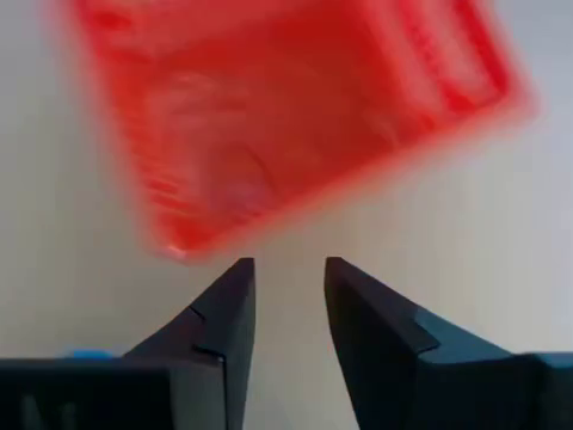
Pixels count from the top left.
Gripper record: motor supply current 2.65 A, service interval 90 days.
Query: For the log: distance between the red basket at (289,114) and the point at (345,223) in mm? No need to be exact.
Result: 64 mm.
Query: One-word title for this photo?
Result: Gripper
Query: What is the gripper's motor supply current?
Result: The gripper's motor supply current is 2.65 A.
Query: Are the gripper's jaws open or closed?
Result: The gripper's jaws are open, with a gap between them.
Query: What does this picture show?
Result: A blurry red plastic container sits on a pale surface beyond two dark gripper fingers, with a bit of something blue at the lower left.
